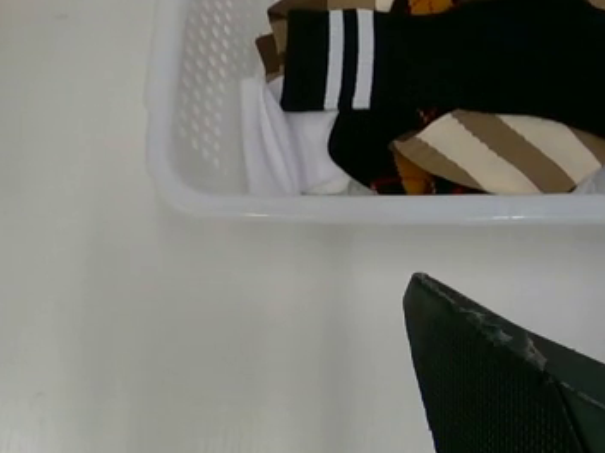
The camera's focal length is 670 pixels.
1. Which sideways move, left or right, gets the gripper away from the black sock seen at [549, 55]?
left
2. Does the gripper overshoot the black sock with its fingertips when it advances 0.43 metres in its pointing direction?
Yes.
